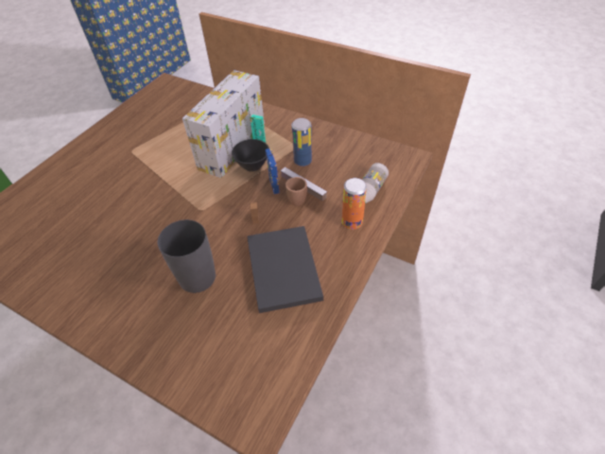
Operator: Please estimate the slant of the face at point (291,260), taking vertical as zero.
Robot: 90 deg.
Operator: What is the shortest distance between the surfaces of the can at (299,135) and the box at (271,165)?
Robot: 7.5 cm.
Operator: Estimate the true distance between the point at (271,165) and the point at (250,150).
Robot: 18.5 cm.
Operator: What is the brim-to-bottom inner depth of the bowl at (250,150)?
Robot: 5.0 cm.
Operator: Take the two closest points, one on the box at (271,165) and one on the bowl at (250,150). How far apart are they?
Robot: 1.6 cm.
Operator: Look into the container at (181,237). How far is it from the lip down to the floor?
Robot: 14.1 cm.
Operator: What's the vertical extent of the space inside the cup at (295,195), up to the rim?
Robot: 6.0 cm.
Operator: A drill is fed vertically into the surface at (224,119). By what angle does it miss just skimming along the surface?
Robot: 1 deg.
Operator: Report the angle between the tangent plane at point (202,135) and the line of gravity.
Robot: 0 deg.
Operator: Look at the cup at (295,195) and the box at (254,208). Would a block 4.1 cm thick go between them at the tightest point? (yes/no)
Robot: Yes.
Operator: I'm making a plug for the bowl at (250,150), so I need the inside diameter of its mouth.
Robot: 9.9 cm.
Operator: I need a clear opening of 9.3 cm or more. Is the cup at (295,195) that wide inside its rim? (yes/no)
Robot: No.
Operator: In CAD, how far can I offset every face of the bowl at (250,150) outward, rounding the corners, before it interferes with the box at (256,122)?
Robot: 1.5 cm.
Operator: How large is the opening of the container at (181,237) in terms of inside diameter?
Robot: 9.7 cm.
